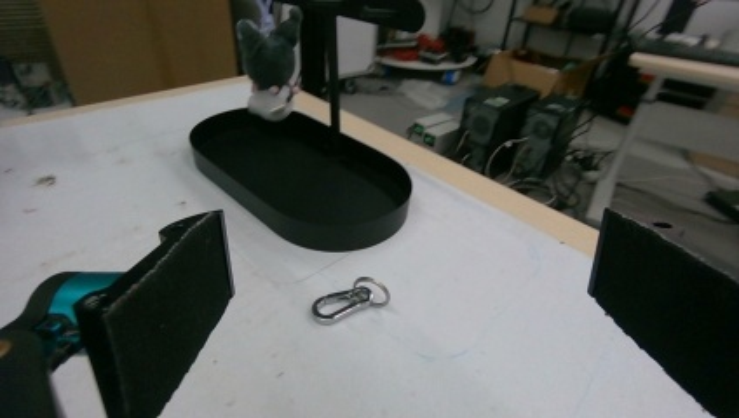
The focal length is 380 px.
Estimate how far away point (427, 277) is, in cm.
32.3
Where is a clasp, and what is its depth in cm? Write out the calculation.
Location: (349, 302)
Edge pixels: (311, 311), (384, 287)
Apparent size = √((384 − 311)² + (311 − 287)²) = 77 px
Actual size ≈ 6.3 cm
Depth = focal length × actual size / apparent size = 380 × 6.3 / 77 = 31.1 cm
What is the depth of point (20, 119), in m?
0.547
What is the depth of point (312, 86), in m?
1.481
